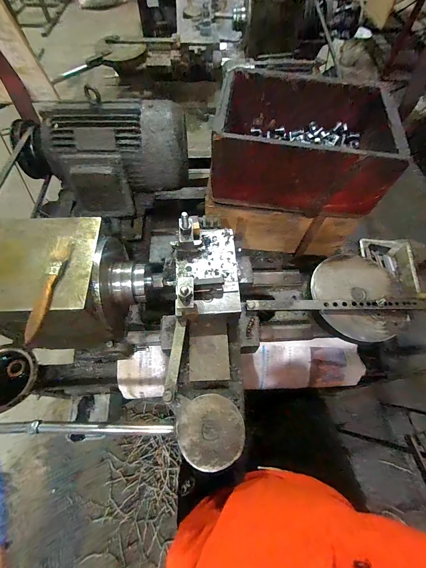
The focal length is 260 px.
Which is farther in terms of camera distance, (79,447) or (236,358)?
(79,447)

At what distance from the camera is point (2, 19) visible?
0.54m

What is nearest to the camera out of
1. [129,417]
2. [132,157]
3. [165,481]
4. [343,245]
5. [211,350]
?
[211,350]

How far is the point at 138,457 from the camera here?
44.06 inches

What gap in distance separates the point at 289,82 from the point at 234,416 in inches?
27.52

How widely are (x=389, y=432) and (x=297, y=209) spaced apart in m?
1.18

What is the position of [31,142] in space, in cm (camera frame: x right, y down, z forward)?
(-40.7, -31.7, 59.2)

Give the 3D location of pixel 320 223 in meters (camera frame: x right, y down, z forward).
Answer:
(0.250, -0.140, 0.613)

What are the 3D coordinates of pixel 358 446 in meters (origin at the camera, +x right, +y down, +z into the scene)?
(0.675, 0.755, 1.224)

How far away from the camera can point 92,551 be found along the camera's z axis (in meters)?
0.97

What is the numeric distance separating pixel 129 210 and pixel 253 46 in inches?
33.59

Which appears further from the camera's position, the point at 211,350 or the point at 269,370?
the point at 269,370

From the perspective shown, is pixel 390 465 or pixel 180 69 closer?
pixel 180 69

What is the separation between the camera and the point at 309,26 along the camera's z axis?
0.92 meters

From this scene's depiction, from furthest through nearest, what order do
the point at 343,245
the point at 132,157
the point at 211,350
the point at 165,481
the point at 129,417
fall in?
the point at 129,417 → the point at 165,481 → the point at 343,245 → the point at 132,157 → the point at 211,350

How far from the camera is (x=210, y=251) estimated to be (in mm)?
504

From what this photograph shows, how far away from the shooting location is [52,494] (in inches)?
42.39

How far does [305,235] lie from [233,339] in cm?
34.7

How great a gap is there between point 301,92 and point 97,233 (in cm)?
57.0

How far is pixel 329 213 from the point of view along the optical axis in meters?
0.58

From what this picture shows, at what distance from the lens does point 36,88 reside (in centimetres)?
68.9

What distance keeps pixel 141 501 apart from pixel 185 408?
0.98 meters

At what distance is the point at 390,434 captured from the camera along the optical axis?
1.18m
